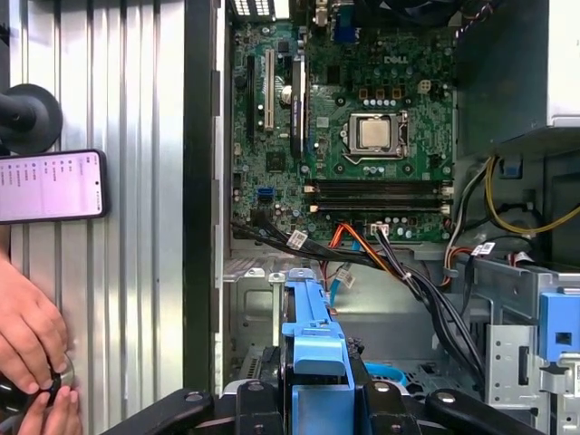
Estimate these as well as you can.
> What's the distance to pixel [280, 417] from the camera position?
Pixel [280, 417] sits about 9.1 cm away.
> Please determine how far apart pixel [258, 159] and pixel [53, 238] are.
I'd say 26.5 cm.
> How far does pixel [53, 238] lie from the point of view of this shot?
42.5 cm from the camera.
